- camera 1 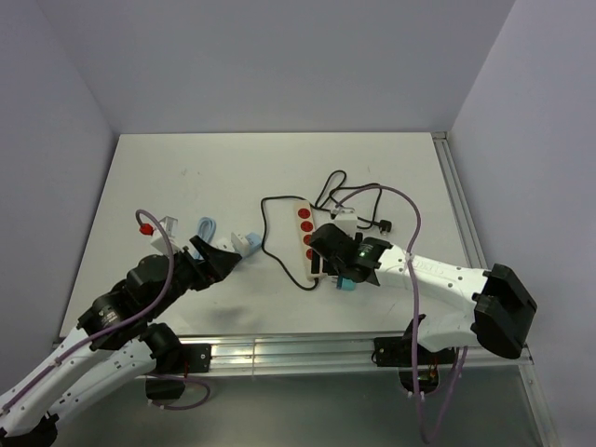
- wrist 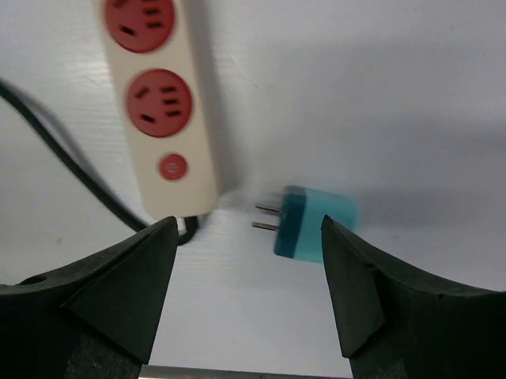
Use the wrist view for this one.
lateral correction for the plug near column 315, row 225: Right
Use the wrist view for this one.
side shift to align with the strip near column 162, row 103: Left: 4.8 cm
